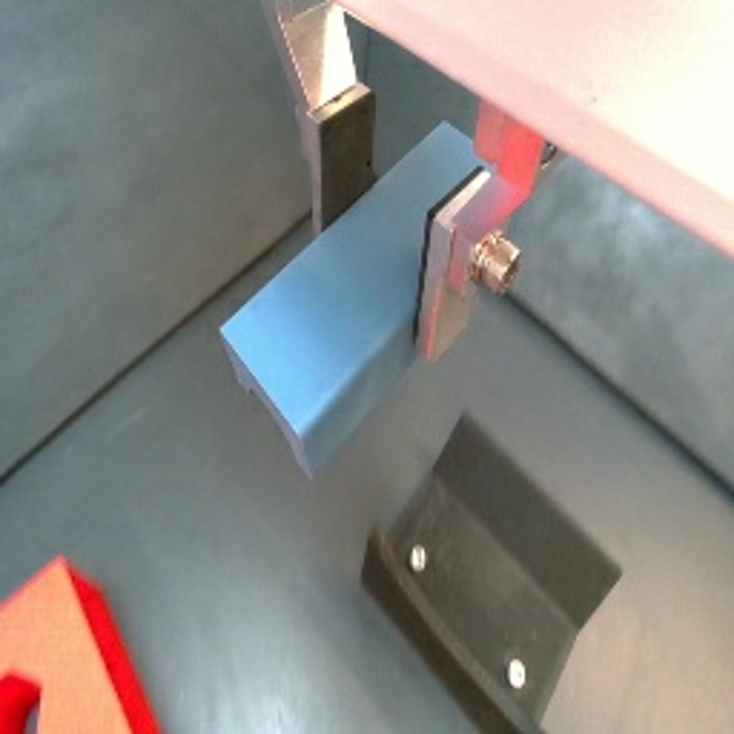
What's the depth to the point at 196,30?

About 13.8 inches

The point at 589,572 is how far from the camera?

About 10.9 inches

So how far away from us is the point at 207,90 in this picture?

About 14.1 inches

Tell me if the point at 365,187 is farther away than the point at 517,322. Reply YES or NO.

NO

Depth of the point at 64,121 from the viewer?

About 12.0 inches

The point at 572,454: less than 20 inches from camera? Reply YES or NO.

YES

